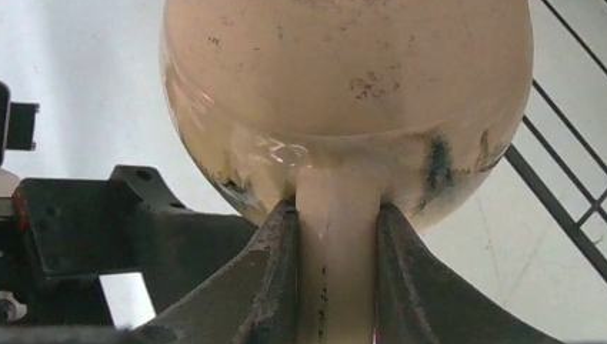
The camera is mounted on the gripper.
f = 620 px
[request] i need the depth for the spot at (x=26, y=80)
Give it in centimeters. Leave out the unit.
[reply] 68.4
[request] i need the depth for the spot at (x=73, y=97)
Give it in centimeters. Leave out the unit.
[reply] 64.5
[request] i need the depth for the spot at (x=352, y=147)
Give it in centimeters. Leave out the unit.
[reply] 13.0
